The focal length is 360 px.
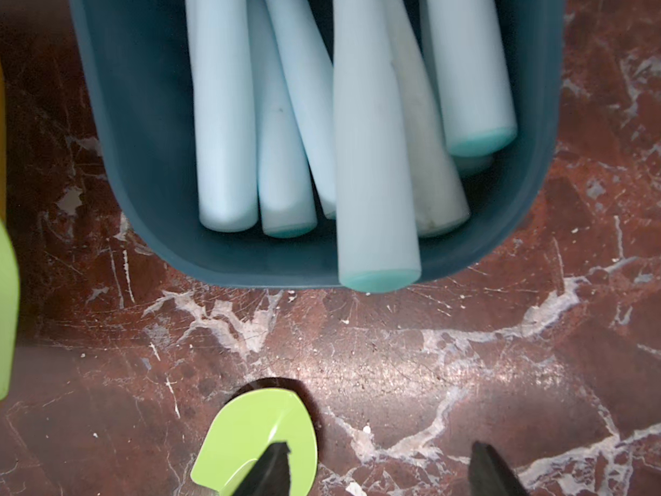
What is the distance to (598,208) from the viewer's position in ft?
0.524

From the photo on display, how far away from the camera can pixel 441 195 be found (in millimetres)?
135

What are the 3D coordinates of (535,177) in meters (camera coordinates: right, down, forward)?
(0.065, -0.021, 0.108)

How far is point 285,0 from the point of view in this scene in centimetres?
16.0

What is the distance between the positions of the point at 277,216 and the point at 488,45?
0.349ft

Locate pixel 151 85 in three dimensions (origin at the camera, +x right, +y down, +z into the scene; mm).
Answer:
(-78, -68, 175)

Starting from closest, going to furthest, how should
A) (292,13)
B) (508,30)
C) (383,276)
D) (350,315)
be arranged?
(383,276)
(508,30)
(292,13)
(350,315)

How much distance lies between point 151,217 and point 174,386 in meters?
0.141

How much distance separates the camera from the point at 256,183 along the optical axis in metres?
0.171

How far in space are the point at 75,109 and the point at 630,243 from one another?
1.026 feet

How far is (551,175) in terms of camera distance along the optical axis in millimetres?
164

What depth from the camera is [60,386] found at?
288 mm

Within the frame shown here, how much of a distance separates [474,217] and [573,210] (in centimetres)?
7.1

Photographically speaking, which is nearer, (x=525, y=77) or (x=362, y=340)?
(x=525, y=77)

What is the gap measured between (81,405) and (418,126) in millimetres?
298

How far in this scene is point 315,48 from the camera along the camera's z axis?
0.525 ft

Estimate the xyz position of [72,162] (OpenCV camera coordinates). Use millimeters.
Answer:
(-155, -49, 245)

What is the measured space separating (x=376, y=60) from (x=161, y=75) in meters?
0.113

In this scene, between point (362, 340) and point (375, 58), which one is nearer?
point (375, 58)

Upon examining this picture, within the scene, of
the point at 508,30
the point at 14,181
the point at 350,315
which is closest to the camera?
the point at 508,30

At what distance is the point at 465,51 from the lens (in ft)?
0.400

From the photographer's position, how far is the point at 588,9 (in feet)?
0.481

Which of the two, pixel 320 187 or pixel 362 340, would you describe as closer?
pixel 320 187
